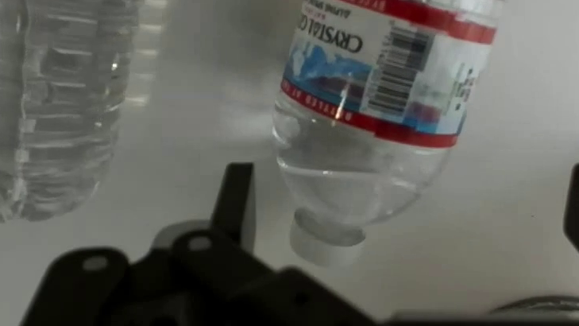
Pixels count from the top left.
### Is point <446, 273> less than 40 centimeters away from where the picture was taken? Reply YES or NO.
YES.

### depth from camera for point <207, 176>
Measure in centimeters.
24.3 centimeters.

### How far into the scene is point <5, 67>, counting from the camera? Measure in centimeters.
15.8 centimeters.

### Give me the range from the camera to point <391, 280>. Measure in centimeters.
27.1 centimeters.

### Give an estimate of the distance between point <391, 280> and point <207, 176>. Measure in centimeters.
9.8 centimeters.

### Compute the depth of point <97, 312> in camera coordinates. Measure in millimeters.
98 millimeters.

